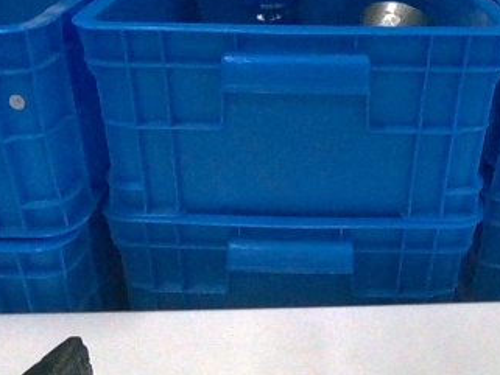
Along the gripper's pointing direction, the blue box at [323, 117] lies ahead of the fingertips by 14 in.
